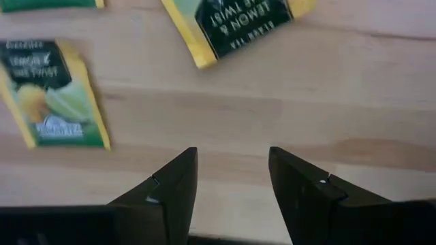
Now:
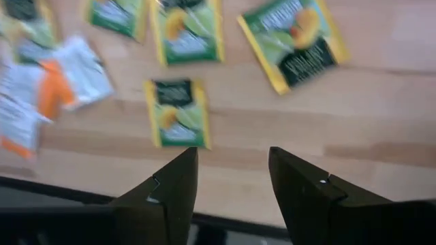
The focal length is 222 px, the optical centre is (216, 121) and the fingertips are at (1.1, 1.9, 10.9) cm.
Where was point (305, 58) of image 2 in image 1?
[244, 9]
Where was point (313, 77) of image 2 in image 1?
[255, 41]
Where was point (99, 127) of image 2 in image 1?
out of view
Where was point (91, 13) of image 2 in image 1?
out of view
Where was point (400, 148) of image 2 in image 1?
[369, 145]
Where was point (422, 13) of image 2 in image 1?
out of view
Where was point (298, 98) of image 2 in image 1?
[231, 74]
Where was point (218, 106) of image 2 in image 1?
[110, 85]
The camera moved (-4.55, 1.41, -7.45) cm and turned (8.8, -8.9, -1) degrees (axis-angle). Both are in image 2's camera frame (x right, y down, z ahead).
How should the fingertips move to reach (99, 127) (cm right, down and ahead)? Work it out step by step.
In image 1: out of view, so can't triangulate
Estimated depth ≈ 26.8 cm
Right of the camera ≈ -14.3 cm
Down from the camera ≈ 0.8 cm
From the fingertips = (right, down, depth) - fingertips = (-14.3, 0.8, 26.8) - (1.1, 1.9, 10.9) = (-15.4, -1.1, 15.9) cm
If I closed now, would that point be between the fingertips? no
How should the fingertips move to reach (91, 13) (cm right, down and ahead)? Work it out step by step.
In image 1: out of view, so can't triangulate
Estimated depth ≈ 21.9 cm
Right of the camera ≈ -12.5 cm
Down from the camera ≈ -10.8 cm
From the fingertips = (right, down, depth) - fingertips = (-12.5, -10.8, 21.9) - (1.1, 1.9, 10.9) = (-13.6, -12.7, 11.0) cm
If I closed now, would that point be between the fingertips? no
